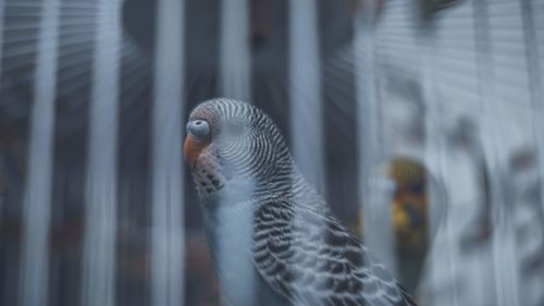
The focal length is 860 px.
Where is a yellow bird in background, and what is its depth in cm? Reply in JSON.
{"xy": [406, 218], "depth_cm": 43.8}
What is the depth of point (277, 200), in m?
0.34
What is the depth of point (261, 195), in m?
0.34
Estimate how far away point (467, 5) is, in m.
0.34
